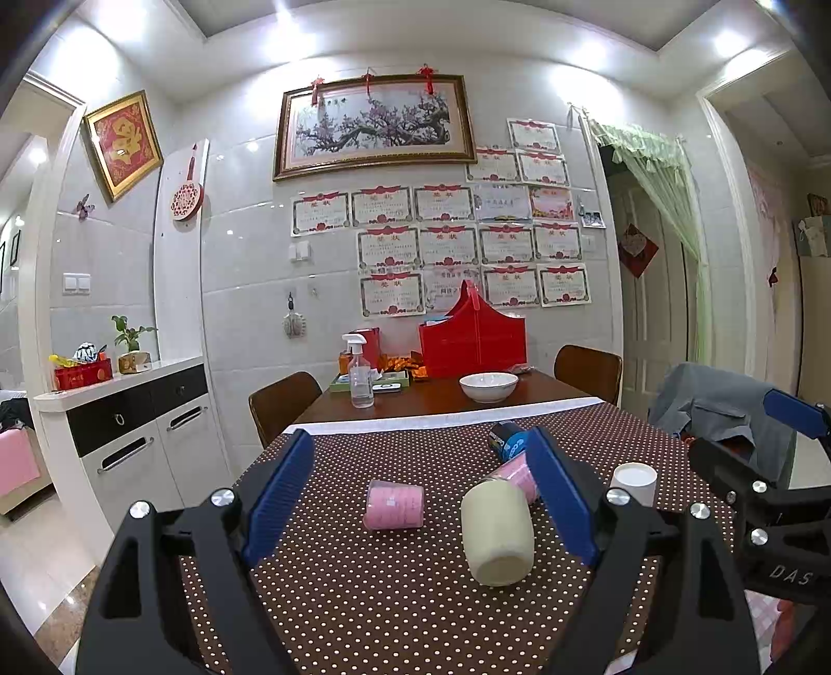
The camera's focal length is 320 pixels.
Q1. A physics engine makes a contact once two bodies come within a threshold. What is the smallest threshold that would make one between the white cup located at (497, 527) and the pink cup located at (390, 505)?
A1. about 0.06 metres

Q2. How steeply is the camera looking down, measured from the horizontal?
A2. about 6°

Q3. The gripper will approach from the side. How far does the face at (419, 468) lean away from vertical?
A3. about 90°

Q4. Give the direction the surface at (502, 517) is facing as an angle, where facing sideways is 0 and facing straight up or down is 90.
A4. about 80°

